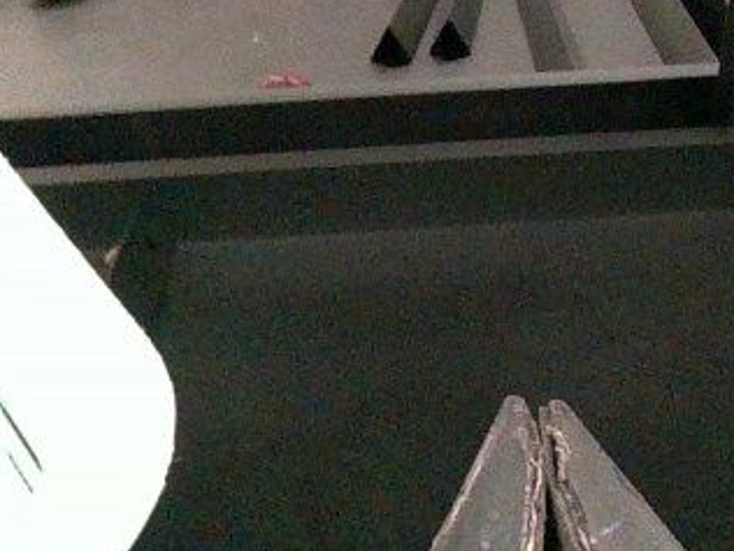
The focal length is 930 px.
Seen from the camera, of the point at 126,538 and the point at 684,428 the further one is the point at 684,428.
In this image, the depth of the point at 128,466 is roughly 140 mm.
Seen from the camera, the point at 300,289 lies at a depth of 755 mm.
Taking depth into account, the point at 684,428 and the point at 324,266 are 317 mm apart.
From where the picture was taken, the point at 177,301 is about 753 mm away.
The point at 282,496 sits 593 mm from the camera.
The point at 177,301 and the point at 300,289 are 97 mm apart.
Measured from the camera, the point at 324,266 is 774 mm away.
